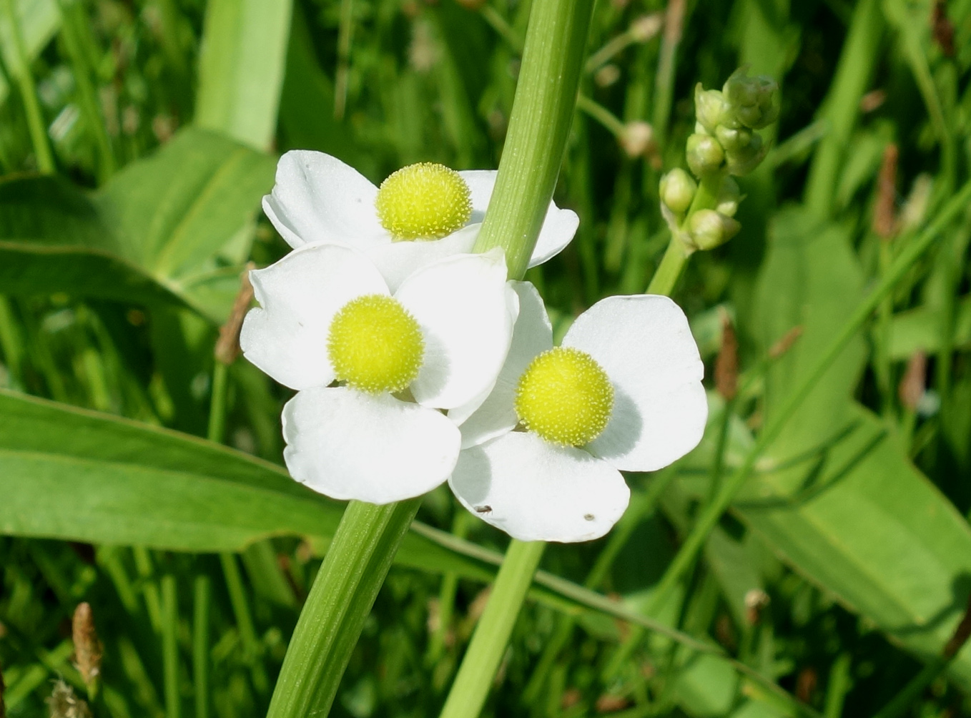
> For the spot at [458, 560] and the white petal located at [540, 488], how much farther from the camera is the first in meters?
approx. 0.077 m
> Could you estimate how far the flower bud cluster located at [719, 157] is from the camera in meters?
approx. 0.163 m
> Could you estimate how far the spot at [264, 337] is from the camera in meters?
approx. 0.149 m
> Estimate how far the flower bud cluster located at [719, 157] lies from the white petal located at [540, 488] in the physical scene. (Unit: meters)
approx. 0.045 m
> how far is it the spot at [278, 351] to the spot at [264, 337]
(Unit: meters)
approx. 0.002 m
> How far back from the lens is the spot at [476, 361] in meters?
approx. 0.145 m
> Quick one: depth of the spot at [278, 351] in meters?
approx. 0.150 m
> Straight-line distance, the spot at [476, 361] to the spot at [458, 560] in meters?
approx. 0.088 m
